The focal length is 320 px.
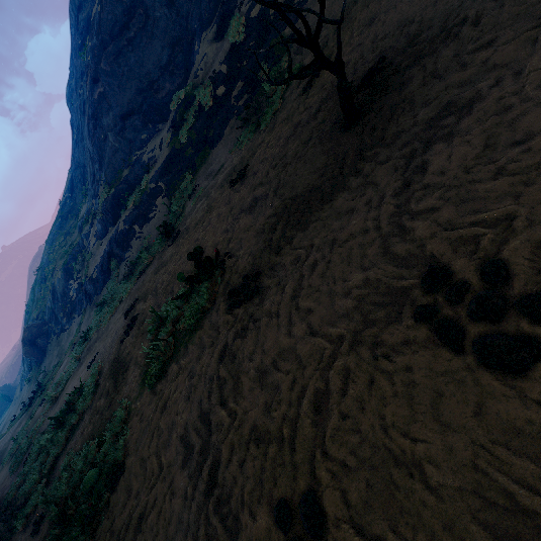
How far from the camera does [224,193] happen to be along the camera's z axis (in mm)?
8885

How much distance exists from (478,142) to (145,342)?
7.17 meters

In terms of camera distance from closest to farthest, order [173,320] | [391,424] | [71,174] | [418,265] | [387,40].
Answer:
[391,424] < [418,265] < [387,40] < [173,320] < [71,174]

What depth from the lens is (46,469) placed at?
828 cm

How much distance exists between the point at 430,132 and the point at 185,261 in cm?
663

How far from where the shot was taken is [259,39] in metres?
11.8

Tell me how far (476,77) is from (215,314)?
4.20 meters

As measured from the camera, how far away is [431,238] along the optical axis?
95.8 inches

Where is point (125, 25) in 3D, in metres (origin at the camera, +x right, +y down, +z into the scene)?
(-8.91, -15.06, 19.64)

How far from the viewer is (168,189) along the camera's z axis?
1575cm

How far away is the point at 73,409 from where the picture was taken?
31.5ft

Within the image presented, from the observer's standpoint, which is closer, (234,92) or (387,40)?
(387,40)

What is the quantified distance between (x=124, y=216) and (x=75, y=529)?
16174 millimetres

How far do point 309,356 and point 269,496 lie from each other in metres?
1.06

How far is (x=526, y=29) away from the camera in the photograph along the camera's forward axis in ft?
9.15

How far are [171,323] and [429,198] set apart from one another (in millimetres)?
5256

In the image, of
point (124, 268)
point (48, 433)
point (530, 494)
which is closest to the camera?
point (530, 494)

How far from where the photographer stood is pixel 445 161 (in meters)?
2.74

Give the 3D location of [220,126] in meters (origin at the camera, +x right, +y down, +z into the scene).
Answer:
(-2.04, -5.91, 13.21)

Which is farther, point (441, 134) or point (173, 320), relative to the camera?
point (173, 320)

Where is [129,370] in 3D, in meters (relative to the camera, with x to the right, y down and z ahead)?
(-3.11, 2.21, 7.17)

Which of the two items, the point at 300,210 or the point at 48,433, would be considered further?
the point at 48,433

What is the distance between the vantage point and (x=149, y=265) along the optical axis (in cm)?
1307
